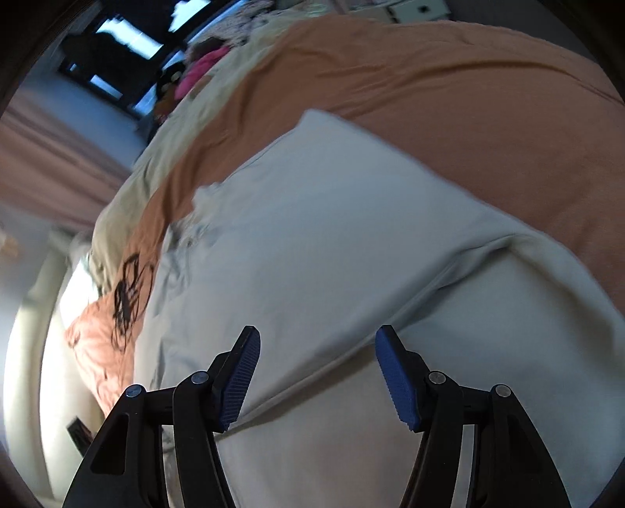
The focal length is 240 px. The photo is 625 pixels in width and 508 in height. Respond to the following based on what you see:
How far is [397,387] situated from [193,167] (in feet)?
2.023

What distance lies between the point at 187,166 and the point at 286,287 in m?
0.503

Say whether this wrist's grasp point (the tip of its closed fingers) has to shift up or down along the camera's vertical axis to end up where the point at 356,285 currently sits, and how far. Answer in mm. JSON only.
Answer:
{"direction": "up", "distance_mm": 28}

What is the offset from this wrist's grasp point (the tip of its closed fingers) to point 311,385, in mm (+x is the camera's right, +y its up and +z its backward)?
(-5, -41, -24)

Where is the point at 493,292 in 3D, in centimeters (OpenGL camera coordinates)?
(9.2, -1.1, -10.1)

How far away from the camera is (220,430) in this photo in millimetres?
61

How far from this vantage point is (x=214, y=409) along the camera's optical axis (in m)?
0.064

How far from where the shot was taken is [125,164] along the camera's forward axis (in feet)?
3.426

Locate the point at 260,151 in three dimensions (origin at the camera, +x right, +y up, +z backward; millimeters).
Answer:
(-100, 212, -378)

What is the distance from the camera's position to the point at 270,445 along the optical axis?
15.0cm

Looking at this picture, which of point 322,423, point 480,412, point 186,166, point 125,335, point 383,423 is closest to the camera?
point 480,412

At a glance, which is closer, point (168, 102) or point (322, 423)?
point (322, 423)

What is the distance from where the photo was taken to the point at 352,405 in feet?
0.426

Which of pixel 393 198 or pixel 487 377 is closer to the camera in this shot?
pixel 487 377

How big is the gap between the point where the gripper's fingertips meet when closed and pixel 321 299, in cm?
4.2

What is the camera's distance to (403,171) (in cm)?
16.8

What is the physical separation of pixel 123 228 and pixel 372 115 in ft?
3.308

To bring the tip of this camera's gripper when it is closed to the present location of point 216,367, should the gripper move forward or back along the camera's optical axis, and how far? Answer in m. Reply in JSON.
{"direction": "back", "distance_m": 0.046}

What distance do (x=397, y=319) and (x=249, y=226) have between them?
0.211m

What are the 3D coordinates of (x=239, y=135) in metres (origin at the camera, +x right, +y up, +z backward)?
(-0.175, 0.307, -0.461)

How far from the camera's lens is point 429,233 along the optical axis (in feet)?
0.447

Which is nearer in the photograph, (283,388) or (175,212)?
(283,388)

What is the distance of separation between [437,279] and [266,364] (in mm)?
130

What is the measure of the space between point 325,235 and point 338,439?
15.1cm

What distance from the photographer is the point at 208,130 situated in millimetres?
472

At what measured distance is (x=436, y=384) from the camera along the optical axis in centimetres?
6.9

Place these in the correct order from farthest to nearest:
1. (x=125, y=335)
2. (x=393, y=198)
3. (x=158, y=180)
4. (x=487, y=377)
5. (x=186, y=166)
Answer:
(x=158, y=180) > (x=125, y=335) > (x=186, y=166) > (x=393, y=198) > (x=487, y=377)
